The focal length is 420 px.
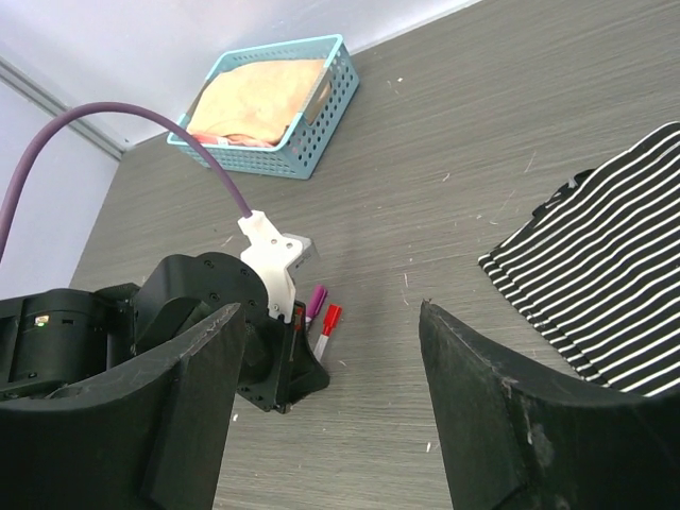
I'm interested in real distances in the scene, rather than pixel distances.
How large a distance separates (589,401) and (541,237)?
379mm

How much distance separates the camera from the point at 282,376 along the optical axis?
1.178ft

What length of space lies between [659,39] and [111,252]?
0.895 metres

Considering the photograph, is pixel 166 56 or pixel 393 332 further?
pixel 166 56

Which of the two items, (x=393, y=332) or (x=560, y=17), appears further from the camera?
(x=560, y=17)

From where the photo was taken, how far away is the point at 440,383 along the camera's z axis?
0.120 meters

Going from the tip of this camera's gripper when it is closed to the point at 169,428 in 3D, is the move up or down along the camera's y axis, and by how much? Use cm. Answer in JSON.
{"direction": "down", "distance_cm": 1.7}

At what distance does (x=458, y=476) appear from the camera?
0.341 feet

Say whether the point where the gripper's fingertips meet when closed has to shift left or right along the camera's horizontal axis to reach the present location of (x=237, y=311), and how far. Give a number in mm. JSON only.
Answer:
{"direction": "left", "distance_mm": 31}

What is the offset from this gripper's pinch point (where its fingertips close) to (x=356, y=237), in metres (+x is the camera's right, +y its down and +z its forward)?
(0.030, -0.046, 0.373)

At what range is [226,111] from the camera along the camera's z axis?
0.672m

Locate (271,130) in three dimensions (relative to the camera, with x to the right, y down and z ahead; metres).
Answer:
(-0.090, -0.186, 0.597)

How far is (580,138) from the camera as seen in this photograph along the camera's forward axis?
1.420 ft

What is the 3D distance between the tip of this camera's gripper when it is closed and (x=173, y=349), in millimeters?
61

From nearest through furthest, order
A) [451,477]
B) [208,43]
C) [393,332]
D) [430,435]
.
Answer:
1. [451,477]
2. [430,435]
3. [393,332]
4. [208,43]

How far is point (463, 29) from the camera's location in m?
0.596

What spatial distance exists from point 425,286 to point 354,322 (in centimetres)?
8.9

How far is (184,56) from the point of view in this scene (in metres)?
0.780

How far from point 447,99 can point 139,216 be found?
2.003 feet

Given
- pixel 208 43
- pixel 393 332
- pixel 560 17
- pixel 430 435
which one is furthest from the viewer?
pixel 208 43

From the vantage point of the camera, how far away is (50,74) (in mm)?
850

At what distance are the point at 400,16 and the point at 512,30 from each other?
0.196 metres

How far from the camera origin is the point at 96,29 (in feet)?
2.449

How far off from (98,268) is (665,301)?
87.0cm

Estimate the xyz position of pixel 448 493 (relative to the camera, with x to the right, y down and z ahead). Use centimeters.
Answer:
(9.7, 19.8, 35.0)

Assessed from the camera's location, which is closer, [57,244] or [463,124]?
[463,124]

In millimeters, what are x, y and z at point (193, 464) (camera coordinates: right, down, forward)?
(-33, 49, 99)
